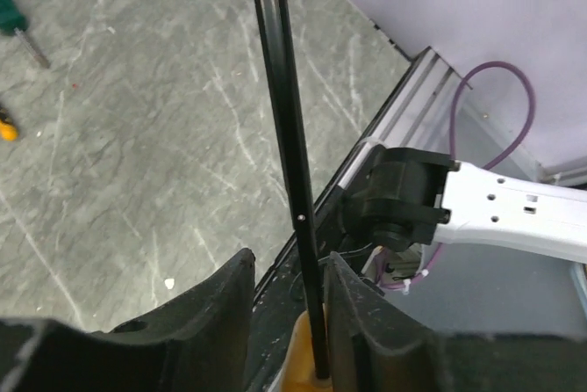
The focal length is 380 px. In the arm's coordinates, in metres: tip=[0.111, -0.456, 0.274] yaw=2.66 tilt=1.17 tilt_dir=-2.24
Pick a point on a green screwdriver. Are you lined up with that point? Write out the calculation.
Green screwdriver: at (10, 28)
Going straight down, the gripper lands at: (194, 285)
Gap right in the image ≈ -0.184 m
Gap up in the image ≈ 0.220 m
Image right, in the arm's axes = (cos(yaw), sin(yaw)) = (cos(2.66), sin(2.66)) = (-0.886, 0.463)
Image up, in the arm's axes = (-sin(yaw), cos(yaw)) = (-0.463, -0.886)
Move = gap right × image right + gap up × image up = -0.184 × (-0.886, 0.463) + 0.220 × (-0.463, -0.886) = (0.061, -0.280) m
New position = tip + move = (0.111, -0.456) + (0.061, -0.280) = (0.172, -0.736) m
Length of the move = √(0.061² + (-0.280)²) = 0.287 m
Lined up (within 0.02 m)? 0.287 ≥ 0.02, so no
